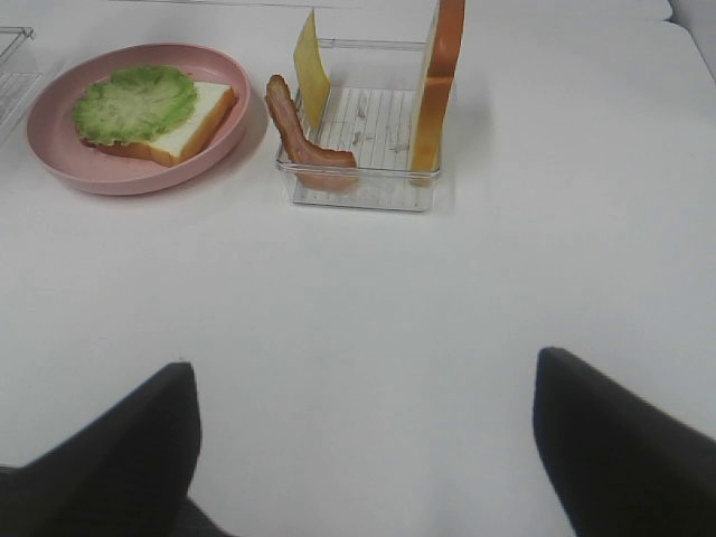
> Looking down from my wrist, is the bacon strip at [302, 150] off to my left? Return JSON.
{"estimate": true}
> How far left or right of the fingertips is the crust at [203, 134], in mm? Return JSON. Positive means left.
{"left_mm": 132}
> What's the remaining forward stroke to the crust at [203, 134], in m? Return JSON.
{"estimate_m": 0.413}
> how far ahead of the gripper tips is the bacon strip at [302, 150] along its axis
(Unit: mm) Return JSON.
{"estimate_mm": 358}
